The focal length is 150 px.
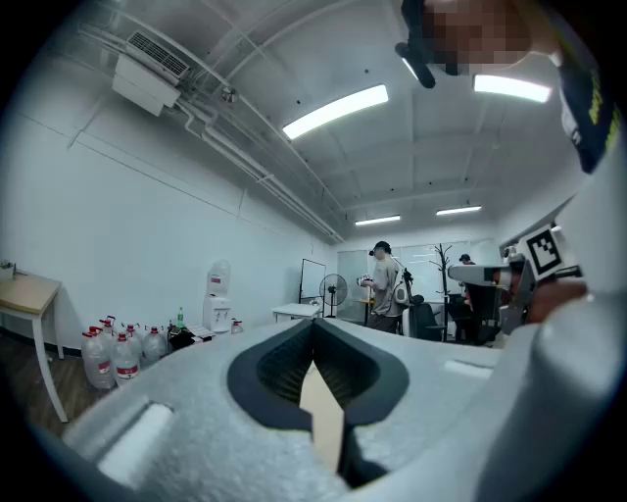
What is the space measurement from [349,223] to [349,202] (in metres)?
1.230

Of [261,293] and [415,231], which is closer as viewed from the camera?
[261,293]

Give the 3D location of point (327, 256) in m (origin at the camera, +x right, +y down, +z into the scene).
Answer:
(0.495, 0.244, 5.266)

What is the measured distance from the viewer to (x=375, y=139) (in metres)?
2.316

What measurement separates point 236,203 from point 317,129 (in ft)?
6.329

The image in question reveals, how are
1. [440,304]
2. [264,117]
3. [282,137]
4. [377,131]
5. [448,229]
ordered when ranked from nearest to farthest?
[264,117] → [282,137] → [377,131] → [440,304] → [448,229]

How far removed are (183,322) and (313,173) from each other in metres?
2.868

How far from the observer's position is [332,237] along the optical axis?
500.5 cm

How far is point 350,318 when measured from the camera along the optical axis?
460.1cm

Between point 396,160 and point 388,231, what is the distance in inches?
99.41

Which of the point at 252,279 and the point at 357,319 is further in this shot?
the point at 357,319

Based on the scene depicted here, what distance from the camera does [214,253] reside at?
187.2 cm

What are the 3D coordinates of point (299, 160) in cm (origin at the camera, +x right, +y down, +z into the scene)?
(-31.3, -192.4, 289.6)

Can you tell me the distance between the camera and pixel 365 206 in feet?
13.701

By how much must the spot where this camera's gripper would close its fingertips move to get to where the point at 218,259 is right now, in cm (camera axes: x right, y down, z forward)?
(-138.2, 8.8, 182.0)

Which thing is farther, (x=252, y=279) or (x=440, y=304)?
(x=440, y=304)

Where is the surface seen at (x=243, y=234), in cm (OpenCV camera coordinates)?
(-118.3, -24.8, 234.3)

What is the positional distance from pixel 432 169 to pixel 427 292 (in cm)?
343.0

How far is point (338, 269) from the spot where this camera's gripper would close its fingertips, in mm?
5245

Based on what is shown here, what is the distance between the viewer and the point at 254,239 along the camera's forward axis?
2.544m

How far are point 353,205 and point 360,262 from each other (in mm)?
1926

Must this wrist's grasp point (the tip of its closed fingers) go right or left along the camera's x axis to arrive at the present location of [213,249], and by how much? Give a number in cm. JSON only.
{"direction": "left", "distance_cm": 143.6}

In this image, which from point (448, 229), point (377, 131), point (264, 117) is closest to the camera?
point (264, 117)

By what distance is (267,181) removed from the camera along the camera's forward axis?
2306 millimetres

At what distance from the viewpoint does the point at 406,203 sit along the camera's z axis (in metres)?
4.131

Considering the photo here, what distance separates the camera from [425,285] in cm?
378.8

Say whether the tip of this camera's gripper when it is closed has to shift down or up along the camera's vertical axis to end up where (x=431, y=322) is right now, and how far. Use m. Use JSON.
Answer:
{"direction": "down", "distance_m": 0.869}
